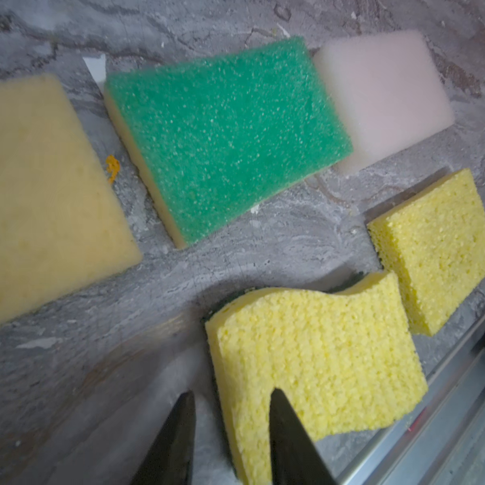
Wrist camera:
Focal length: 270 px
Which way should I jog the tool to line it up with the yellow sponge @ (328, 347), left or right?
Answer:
right
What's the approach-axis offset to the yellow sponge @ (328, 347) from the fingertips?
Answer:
0.032 metres
